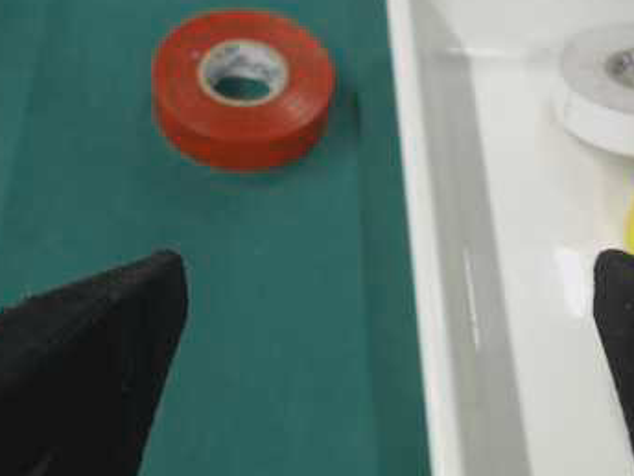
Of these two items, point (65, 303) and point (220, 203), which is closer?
point (65, 303)

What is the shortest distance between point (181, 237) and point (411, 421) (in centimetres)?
11.3

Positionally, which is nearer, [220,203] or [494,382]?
[494,382]

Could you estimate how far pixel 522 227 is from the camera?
46.5 centimetres

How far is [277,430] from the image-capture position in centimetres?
40.9

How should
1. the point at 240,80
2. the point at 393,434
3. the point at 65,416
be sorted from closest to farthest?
the point at 65,416 → the point at 393,434 → the point at 240,80

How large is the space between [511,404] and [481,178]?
102 mm

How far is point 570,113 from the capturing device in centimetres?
47.5

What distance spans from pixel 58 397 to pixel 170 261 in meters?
0.040

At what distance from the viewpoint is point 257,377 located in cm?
42.1

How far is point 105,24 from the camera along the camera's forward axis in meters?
0.515

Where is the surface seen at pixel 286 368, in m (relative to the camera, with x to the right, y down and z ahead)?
(-0.011, 0.046, 0.423)

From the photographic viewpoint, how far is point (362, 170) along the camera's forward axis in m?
0.480

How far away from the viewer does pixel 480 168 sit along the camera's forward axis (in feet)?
1.580

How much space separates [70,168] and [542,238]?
7.26 inches

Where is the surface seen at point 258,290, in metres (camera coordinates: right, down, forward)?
(-0.021, 0.019, 0.442)

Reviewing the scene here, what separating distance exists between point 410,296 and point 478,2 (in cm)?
13.9

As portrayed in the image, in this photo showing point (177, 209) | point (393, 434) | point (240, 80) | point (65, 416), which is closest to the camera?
point (65, 416)

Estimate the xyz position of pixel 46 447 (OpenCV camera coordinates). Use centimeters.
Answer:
(-2.5, 2.0, 11.5)

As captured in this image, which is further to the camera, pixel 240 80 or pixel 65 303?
pixel 240 80

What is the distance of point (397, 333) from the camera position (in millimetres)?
435

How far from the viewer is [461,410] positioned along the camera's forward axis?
15.01 inches

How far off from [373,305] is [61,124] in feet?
0.477
